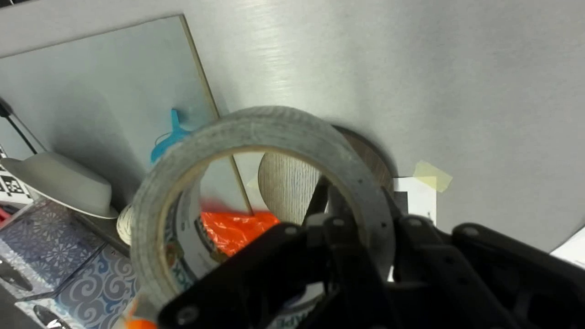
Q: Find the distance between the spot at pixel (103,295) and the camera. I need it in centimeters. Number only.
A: 54.4
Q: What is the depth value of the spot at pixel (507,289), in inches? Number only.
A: 4.2
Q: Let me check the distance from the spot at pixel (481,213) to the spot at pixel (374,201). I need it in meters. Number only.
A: 0.326
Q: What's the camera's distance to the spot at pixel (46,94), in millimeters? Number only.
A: 460
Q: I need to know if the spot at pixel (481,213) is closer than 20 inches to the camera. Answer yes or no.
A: Yes
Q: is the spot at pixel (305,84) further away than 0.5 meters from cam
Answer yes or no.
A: No
